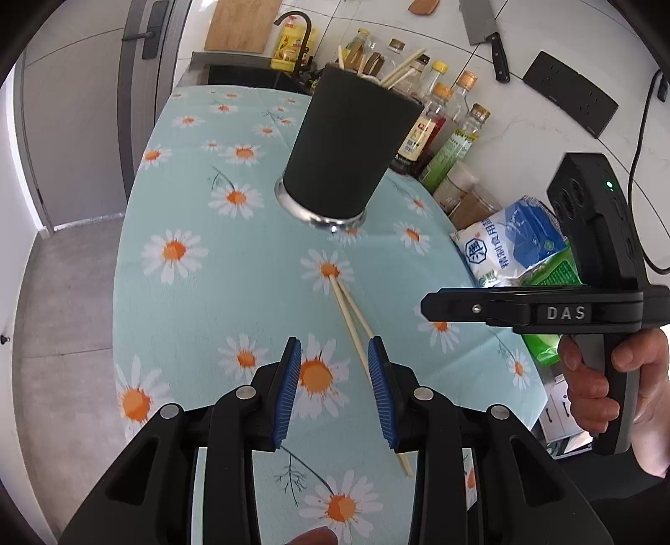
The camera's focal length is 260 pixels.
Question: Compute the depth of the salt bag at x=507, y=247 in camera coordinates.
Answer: I'd say 13.0 inches.

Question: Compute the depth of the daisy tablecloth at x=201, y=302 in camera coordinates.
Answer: I'd say 7.2 inches.

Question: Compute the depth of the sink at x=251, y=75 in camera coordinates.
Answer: I'd say 29.6 inches.

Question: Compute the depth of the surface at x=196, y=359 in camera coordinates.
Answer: I'd say 6.2 inches.

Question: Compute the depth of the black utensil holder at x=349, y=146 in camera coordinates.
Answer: I'd say 8.4 inches.

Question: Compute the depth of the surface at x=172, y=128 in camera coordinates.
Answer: I'd say 11.9 inches.

